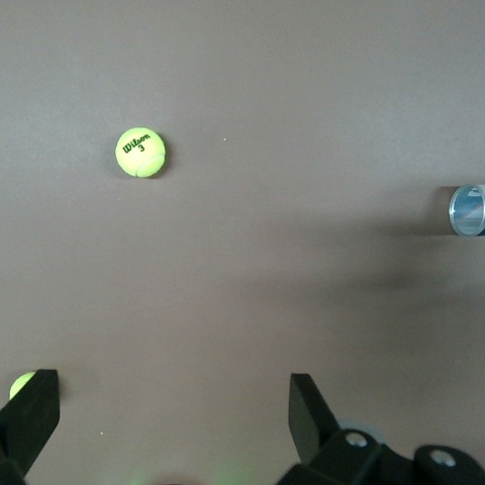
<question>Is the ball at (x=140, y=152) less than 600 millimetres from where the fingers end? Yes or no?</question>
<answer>yes</answer>
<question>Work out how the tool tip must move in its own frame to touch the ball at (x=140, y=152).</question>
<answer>left 69 millimetres, up 157 millimetres, forward 377 millimetres</answer>
